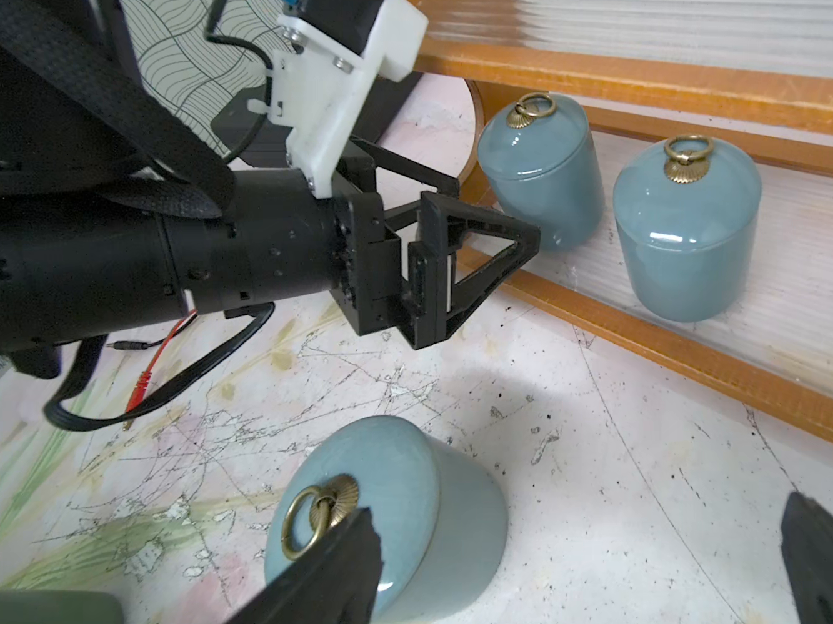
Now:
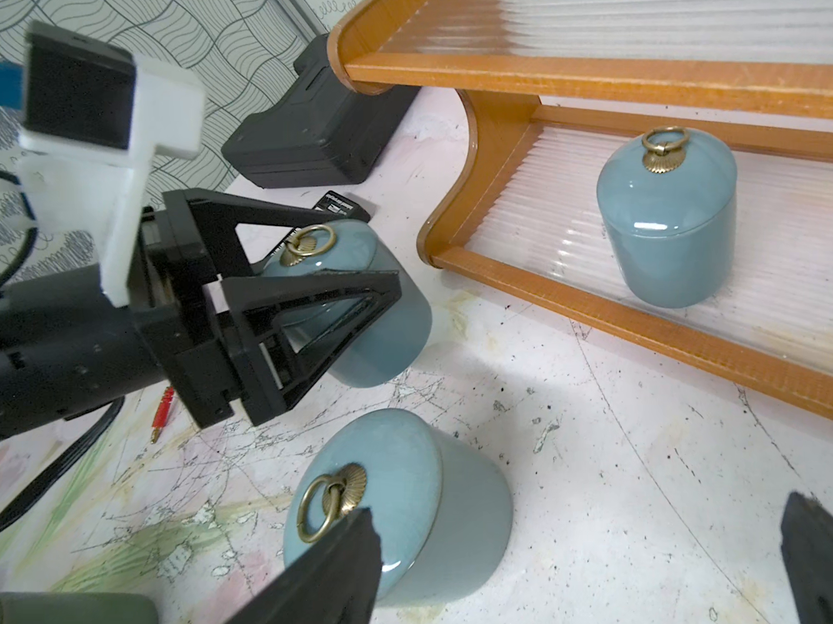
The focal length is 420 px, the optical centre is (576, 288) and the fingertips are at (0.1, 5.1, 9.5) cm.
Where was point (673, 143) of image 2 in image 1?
[697, 152]
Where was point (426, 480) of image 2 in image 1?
[423, 496]
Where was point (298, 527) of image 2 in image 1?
[283, 541]
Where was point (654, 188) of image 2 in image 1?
[674, 198]
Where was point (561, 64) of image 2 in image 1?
[586, 62]
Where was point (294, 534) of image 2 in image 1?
[278, 548]
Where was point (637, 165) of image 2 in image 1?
[657, 173]
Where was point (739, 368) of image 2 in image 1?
[750, 388]
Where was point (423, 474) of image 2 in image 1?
[420, 489]
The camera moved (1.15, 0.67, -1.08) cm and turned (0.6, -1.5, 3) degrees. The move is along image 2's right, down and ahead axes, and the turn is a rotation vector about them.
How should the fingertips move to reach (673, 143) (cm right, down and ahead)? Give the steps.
Same point in image 1: (697, 152)
Lens distortion: small
With the camera's turn undone = (697, 152) rotated by (-0.6, 1.5, -3) degrees = (701, 149)
Parallax in x = 701 - 673 = 28 px
Pixels from centre = 701 - 576 = 125 px
Depth = (focal length × move right - pixels from centre × move ahead) / parallax = (420 × 1.15 - 125 × (-1.08)) / 28 = (483 - (-135)) / 28 = 618 / 28 = 22.1 cm
Right of the camera ≈ 5.1 cm
Down from the camera ≈ -7.1 cm
Offset = (right, down, depth) - fingertips = (5.1, -7.1, 22.1) - (0.1, 5.1, 9.5) = (5.0, -12.2, 12.6) cm
Would the fingertips close on that exact spot? no
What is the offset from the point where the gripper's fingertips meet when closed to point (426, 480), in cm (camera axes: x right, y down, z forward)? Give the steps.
Same point in image 1: (423, 496)
Lens distortion: small
With the camera's turn undone = (423, 496) rotated by (-0.6, 1.5, -3) degrees = (446, 507)
Parallax in y = 507 - 480 = 27 px
Pixels from centre = 507 - 288 = 219 px
Depth = (focal length × move down - pixels from centre × move ahead) / parallax = (420 × 0.67 - 219 × (-1.08)) / 27 = (281.4 - (-236.52)) / 27 = 517.92 / 27 = 19.2 cm
Right of the camera ≈ -6.9 cm
Down from the camera ≈ 8.2 cm
Offset = (right, down, depth) - fingertips = (-6.9, 8.2, 19.2) - (0.1, 5.1, 9.5) = (-7.0, 3.1, 9.7) cm
Would the fingertips close on that exact spot? no
